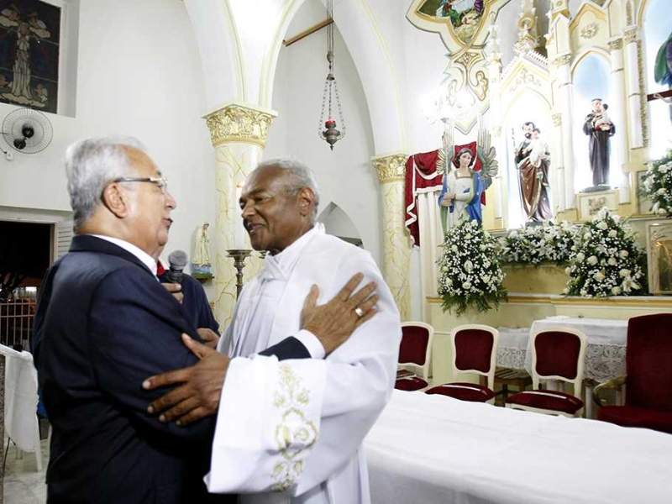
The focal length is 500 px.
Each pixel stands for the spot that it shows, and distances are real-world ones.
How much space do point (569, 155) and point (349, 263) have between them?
664 cm

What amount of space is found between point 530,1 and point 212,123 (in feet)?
17.1

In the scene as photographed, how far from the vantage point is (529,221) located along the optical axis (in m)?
7.52

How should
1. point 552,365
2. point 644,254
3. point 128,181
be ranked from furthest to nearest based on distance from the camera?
1. point 644,254
2. point 552,365
3. point 128,181

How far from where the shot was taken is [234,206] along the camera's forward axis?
20.8 feet

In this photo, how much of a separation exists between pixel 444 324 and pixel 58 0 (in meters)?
8.61

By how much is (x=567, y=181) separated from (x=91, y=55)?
8.17 m

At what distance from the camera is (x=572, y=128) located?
284 inches

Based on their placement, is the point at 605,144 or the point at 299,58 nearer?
the point at 605,144

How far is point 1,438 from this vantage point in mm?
2379

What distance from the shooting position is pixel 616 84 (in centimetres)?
678

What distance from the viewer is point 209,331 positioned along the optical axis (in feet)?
6.82

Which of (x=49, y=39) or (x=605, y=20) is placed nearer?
(x=605, y=20)

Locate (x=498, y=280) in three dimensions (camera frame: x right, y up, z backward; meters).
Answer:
(2.20, -0.38, -6.71)

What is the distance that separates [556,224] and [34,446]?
662 cm

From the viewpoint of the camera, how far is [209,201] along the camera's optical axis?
10008 millimetres

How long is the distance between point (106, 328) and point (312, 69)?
11202 millimetres

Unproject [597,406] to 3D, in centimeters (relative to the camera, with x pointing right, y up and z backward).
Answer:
(271, -161, -515)

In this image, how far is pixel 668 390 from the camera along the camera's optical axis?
3.57 metres

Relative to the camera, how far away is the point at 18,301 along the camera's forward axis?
821 centimetres

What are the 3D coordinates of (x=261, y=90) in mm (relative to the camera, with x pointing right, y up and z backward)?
(-1032, 2245, -6895)

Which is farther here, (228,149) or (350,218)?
(350,218)

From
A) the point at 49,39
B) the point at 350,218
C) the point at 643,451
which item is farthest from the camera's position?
the point at 350,218
